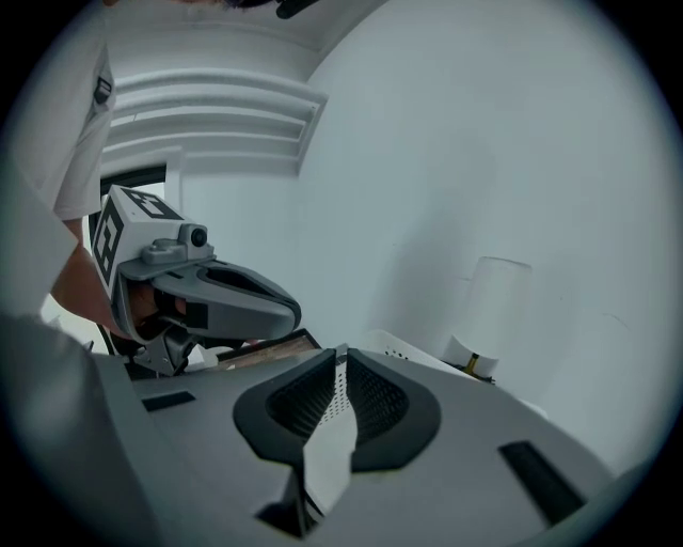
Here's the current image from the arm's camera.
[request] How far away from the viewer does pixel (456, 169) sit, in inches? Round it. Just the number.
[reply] 15
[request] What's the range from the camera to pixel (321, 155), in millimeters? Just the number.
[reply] 897
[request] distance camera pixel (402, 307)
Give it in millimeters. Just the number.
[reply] 605
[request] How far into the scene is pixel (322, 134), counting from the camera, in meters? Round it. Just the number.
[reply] 0.85
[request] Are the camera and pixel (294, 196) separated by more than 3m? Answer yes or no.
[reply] no
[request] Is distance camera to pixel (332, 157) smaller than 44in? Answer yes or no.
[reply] yes
